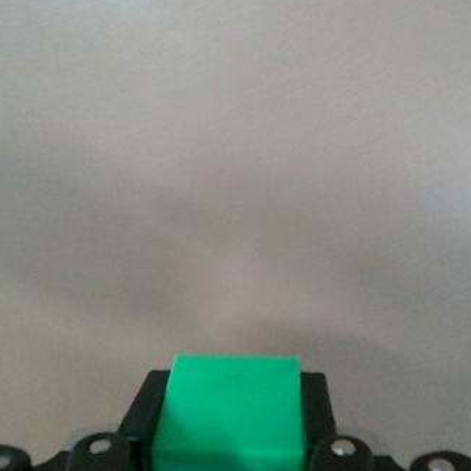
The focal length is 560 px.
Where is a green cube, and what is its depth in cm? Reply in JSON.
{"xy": [229, 434], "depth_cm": 12.9}
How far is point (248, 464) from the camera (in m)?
0.12
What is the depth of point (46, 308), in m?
0.23
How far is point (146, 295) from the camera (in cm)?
23.0
